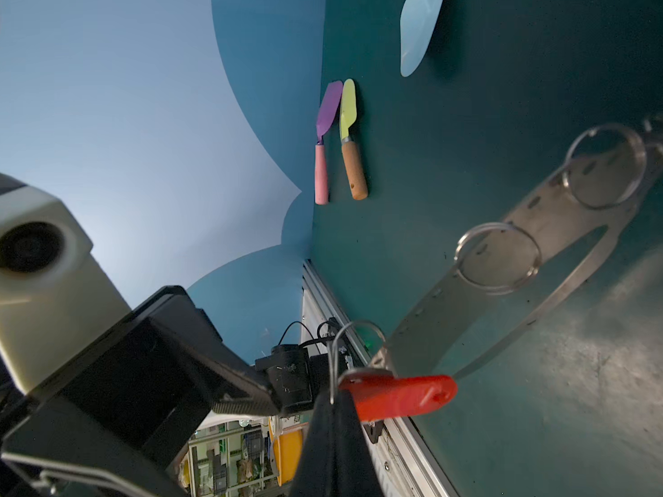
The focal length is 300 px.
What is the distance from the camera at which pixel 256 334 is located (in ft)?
2.631

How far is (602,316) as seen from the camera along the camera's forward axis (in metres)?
0.171

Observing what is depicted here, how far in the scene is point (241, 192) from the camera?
65.5 centimetres

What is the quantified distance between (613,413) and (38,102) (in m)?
0.788

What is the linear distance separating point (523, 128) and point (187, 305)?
24.0 centimetres

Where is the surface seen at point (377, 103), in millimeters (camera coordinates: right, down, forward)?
(59, -178, 386)

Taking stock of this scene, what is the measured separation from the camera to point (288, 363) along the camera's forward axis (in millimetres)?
447

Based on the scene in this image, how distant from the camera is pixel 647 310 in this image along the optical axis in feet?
0.502

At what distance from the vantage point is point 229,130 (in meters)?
0.603

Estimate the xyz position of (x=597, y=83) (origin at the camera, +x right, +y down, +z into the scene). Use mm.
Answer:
(147, -86, 163)

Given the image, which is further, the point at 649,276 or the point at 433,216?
the point at 433,216

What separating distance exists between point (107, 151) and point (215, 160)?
18.8 centimetres

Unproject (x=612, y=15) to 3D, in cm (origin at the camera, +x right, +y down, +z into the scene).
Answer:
(14.9, -11.5, 15.4)

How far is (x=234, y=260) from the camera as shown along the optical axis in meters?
0.705

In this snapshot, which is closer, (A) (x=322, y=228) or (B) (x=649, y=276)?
(B) (x=649, y=276)

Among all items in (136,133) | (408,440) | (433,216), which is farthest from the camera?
(136,133)

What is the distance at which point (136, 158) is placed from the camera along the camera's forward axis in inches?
22.34

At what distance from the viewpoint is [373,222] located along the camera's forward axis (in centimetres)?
41.4

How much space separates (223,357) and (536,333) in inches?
7.89

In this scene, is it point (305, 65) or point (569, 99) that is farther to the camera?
point (305, 65)

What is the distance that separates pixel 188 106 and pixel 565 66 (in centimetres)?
58.8

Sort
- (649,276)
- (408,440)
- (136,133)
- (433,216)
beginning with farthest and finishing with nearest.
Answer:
1. (136,133)
2. (408,440)
3. (433,216)
4. (649,276)

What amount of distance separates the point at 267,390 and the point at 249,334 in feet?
2.213
